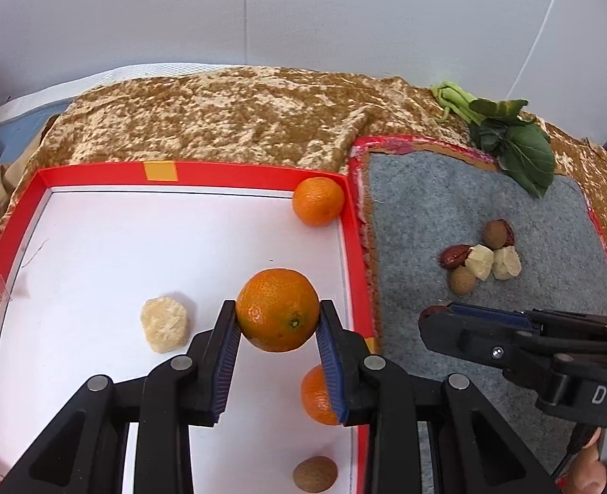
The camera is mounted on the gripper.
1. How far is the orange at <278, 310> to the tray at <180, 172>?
approximately 140 mm
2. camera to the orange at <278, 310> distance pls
approximately 100 mm
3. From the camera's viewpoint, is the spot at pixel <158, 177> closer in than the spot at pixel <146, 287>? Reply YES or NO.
NO
